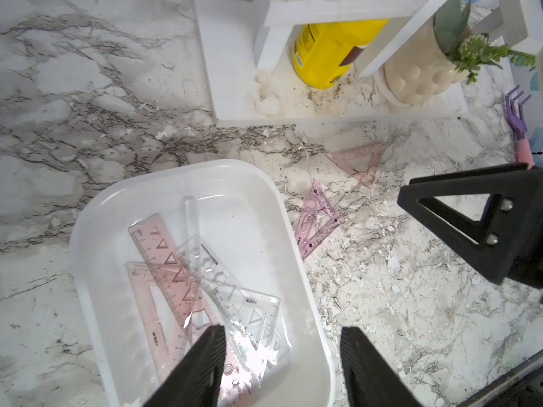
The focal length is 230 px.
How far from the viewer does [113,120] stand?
0.812 feet

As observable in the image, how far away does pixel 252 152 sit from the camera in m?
0.288

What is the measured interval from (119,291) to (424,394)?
16.26 inches

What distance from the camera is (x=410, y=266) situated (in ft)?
1.106

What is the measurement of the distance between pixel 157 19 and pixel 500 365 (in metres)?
0.704

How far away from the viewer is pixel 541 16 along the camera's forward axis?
0.245 meters

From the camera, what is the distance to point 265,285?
26.5 centimetres

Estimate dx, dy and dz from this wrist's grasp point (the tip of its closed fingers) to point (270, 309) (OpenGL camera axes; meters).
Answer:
(-0.005, -0.062, -0.168)

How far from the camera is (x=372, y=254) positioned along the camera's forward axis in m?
0.320

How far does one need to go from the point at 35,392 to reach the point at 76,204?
150mm

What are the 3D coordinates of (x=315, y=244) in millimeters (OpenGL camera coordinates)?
(59, -51, -295)

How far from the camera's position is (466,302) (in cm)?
36.2

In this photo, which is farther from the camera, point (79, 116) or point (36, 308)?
point (79, 116)

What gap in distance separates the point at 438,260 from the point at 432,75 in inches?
10.32

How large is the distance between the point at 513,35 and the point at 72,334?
1.726ft

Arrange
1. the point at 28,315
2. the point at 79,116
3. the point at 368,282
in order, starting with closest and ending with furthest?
the point at 28,315 → the point at 79,116 → the point at 368,282

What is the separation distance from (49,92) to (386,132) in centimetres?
42.4

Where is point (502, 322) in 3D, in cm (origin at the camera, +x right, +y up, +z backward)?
(41.1, -19.9, -38.2)

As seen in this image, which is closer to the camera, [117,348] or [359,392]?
[359,392]

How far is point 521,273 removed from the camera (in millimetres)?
122

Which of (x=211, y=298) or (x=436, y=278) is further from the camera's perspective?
(x=436, y=278)

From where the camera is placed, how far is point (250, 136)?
291mm

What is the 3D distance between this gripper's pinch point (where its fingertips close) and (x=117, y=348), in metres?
0.161

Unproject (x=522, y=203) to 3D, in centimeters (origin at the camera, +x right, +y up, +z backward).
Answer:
(12.8, 0.0, -11.0)

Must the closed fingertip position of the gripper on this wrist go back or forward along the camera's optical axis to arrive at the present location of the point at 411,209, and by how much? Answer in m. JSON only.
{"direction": "forward", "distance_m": 0.076}

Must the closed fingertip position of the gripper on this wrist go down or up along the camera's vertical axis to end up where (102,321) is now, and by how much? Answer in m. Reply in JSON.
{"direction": "down", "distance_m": 0.029}

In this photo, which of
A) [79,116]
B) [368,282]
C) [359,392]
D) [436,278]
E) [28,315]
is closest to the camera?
[359,392]
